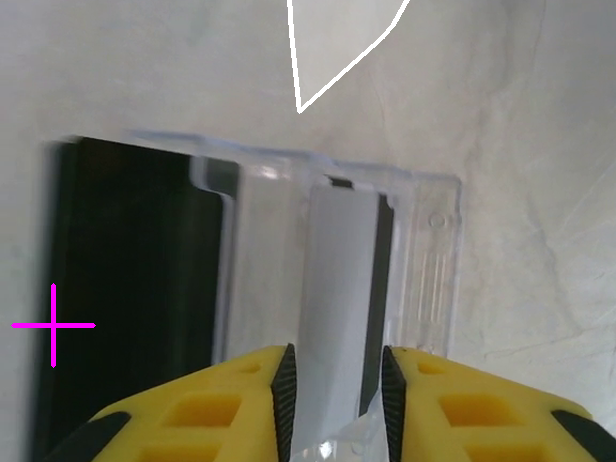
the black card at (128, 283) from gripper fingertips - 2.4 inches.
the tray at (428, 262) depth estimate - 7.7 inches.
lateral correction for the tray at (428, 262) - Right.
